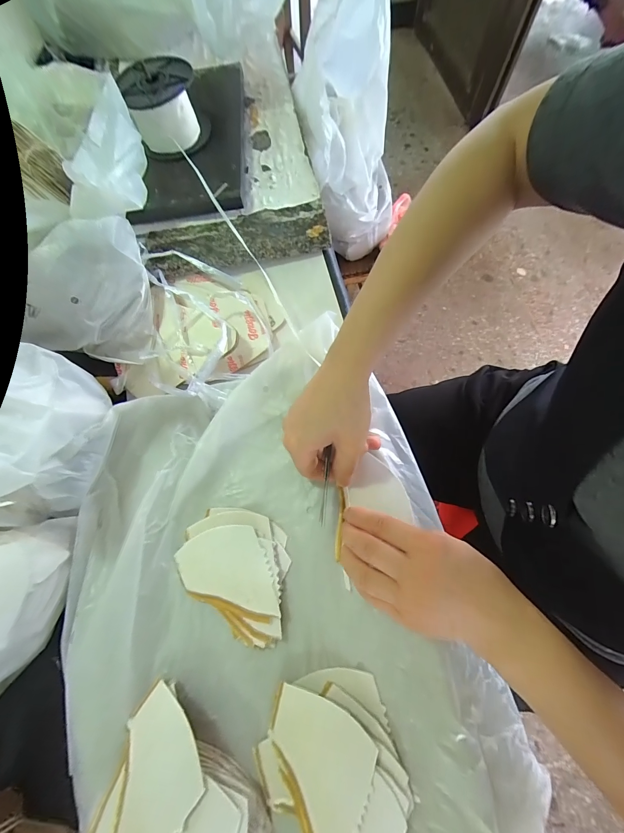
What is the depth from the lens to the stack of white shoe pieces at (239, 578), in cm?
28.4
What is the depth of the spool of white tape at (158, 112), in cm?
41.4
